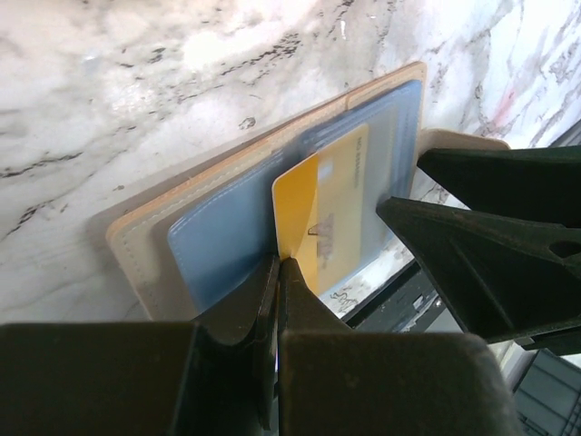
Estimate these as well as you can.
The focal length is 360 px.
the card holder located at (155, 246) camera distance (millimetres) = 107
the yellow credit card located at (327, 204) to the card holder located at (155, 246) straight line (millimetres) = 74
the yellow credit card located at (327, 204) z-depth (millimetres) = 153
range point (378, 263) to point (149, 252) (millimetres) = 169
